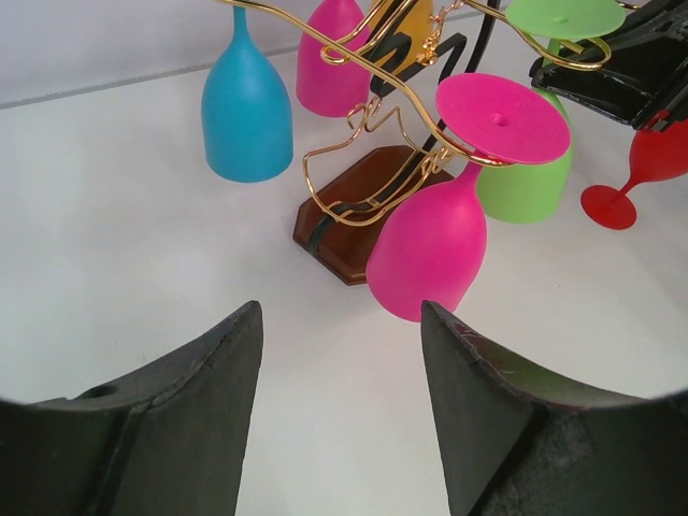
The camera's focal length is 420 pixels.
(1) Estimate how much forward motion is left before the fingertips come level with the green cup near (519,194). A rough figure will do.
Solution: The green cup near (519,194): 19 cm.
(2) Must the jaws be moved left so they line up with the green cup near (519,194)?
Solution: No.
